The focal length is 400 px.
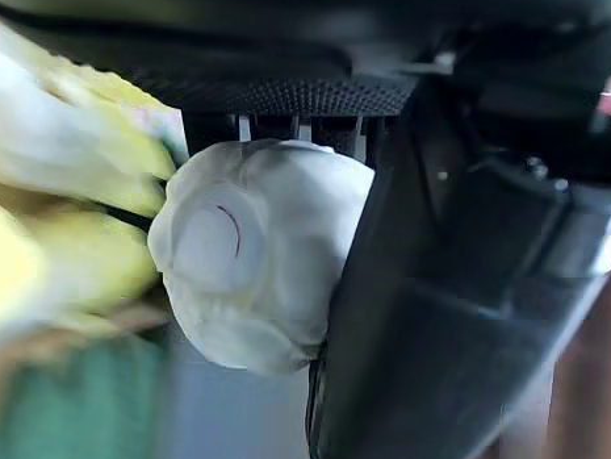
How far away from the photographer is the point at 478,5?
0.045 meters

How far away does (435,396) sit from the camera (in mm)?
64

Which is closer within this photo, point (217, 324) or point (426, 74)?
point (426, 74)

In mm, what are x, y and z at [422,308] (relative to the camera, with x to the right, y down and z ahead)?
(16, 11, 56)

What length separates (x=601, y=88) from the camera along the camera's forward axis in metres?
0.048

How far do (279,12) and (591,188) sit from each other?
0.041 metres

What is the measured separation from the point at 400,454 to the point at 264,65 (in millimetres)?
72

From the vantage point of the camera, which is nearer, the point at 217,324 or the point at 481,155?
the point at 481,155

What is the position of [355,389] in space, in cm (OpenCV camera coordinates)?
(0.9, 2.8, 7.0)

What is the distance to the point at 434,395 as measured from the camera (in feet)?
0.211

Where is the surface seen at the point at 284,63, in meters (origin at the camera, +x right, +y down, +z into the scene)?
(-0.003, -0.025, 0.061)

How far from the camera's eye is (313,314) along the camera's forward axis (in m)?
0.079

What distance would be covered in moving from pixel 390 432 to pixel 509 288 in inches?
1.43

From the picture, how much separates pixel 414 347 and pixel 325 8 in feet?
0.156

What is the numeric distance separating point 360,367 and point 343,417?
1.4 centimetres

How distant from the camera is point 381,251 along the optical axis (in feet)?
0.198

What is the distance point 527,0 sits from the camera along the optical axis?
4.4 centimetres

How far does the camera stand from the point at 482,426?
0.218 feet

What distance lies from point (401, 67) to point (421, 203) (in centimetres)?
2.0

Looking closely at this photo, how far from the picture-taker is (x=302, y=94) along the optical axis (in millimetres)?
76

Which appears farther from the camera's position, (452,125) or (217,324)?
(217,324)
